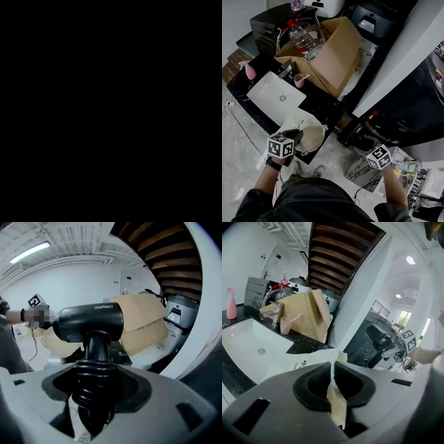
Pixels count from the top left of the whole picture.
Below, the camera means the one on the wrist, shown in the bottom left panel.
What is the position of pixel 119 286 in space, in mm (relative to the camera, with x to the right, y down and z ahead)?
(442, -1905, 2442)

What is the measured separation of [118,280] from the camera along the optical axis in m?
2.282

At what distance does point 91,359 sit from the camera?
3.60 inches

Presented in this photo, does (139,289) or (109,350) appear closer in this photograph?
(109,350)

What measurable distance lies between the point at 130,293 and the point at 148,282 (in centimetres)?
116.8

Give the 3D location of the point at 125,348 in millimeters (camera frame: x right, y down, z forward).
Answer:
(109, 113, 486)

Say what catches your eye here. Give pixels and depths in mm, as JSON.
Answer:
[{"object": "dryer", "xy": [89, 322], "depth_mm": 100}]

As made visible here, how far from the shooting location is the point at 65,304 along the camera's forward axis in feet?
6.844

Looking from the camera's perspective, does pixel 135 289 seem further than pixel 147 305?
Yes

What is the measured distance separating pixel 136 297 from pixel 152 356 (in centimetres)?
55.3

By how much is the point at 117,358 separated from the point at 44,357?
1.810 m

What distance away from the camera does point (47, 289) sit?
1.514 meters

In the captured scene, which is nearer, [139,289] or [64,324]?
[64,324]

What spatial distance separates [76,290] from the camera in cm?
197.9

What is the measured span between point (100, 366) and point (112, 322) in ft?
0.224

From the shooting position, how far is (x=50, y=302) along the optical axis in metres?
1.785

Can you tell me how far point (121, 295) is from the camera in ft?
8.651

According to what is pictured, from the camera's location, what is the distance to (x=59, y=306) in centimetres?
203.0
